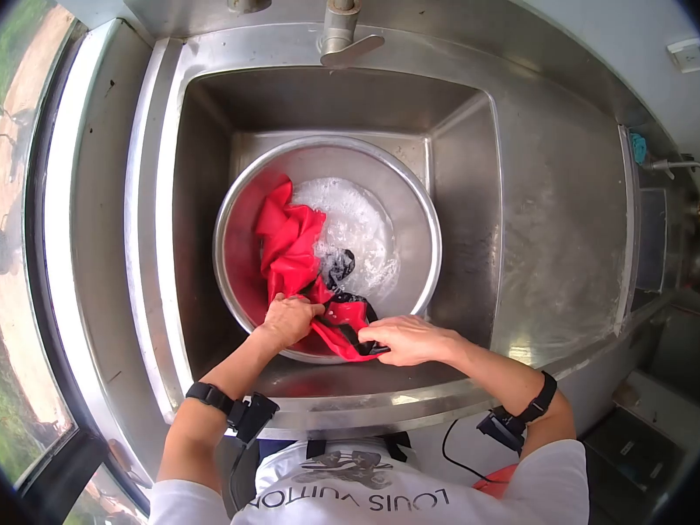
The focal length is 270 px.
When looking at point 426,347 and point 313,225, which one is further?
point 313,225

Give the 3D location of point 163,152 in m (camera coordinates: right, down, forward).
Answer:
(-0.271, -0.156, 0.296)

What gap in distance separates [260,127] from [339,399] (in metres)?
0.587

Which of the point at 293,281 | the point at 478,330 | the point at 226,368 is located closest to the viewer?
the point at 226,368

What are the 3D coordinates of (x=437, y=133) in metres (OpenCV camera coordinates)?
(0.212, -0.306, 0.569)

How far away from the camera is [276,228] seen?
55.2 centimetres

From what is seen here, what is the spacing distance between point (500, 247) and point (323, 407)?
0.380 m

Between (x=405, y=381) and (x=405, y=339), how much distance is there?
0.143 metres

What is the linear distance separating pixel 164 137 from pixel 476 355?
523mm

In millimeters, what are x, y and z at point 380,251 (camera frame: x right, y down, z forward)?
(70, -24, 613)

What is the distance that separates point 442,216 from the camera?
1.978 feet

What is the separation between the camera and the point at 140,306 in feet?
1.018

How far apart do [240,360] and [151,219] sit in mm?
234

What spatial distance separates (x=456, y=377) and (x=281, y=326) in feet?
1.014

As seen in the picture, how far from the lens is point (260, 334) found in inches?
14.34

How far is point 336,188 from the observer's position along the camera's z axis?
0.582 meters

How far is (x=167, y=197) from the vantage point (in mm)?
309

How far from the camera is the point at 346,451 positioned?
330 mm

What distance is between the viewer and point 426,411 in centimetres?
39.5

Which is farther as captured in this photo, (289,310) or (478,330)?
(478,330)

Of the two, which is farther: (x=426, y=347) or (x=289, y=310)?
(x=289, y=310)

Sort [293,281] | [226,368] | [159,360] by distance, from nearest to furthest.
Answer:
[226,368] < [159,360] < [293,281]

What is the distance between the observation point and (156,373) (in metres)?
0.327
